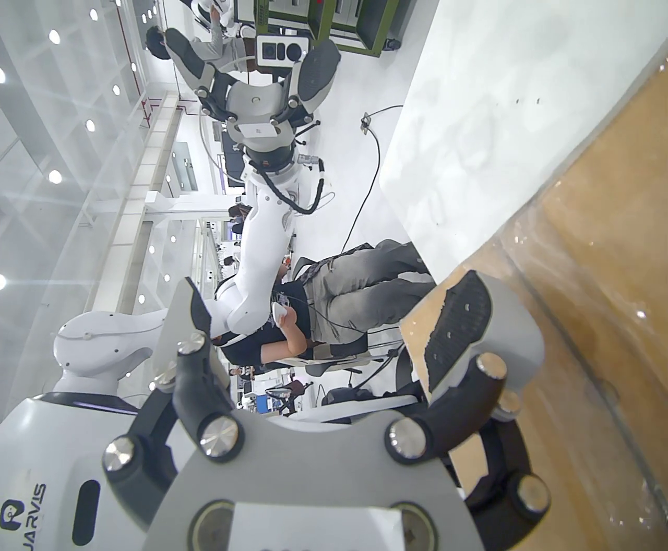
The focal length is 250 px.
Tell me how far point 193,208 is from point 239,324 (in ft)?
17.276

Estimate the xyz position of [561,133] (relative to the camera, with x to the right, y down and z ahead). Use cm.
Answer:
(20.6, -11.9, 19.9)

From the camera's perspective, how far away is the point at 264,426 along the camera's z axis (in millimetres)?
60

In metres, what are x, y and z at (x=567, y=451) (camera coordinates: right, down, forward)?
(0.093, 0.071, 0.085)

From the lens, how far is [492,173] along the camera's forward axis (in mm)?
272

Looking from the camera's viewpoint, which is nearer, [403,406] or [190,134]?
[403,406]

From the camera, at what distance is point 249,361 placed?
1.011m

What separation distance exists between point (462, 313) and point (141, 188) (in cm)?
606.3

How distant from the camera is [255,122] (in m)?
0.253

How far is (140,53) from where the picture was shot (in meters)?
4.483

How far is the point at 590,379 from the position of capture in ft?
0.256

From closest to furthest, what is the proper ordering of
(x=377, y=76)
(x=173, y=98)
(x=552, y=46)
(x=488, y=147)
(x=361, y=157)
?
(x=552, y=46) → (x=488, y=147) → (x=377, y=76) → (x=361, y=157) → (x=173, y=98)

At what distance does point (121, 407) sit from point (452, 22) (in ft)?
2.390

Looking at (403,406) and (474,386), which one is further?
(403,406)

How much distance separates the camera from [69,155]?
3512mm

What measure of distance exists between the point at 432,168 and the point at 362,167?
62.71 inches

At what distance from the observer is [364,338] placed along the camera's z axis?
1071 mm

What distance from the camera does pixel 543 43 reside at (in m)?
0.198

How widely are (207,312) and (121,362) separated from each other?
1.549 ft

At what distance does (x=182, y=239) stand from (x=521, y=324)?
5.907 metres

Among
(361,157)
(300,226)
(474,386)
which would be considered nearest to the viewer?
(474,386)

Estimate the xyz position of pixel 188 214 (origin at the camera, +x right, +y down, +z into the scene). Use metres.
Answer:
(-2.769, -1.056, 4.876)

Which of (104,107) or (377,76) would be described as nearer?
(377,76)
